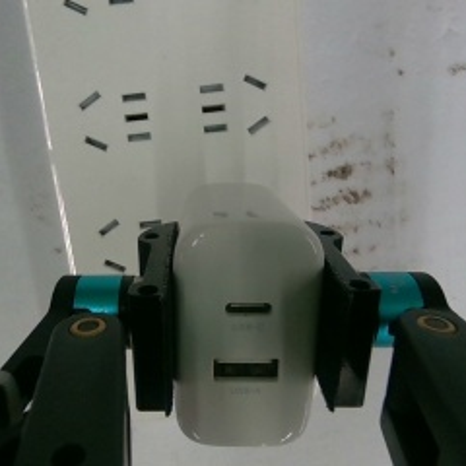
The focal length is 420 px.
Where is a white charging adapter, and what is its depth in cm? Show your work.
Position in the image: (247, 266)
Edge pixels: (177, 315), (317, 315)
Apparent size = 317 - 177 = 140 px
Actual size ~ 2.8 cm
Depth = focal length * actual size / apparent size = 420 * 2.8 / 140 = 8.4 cm
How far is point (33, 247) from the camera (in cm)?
17.4
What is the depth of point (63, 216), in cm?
14.4
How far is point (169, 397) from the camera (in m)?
0.09
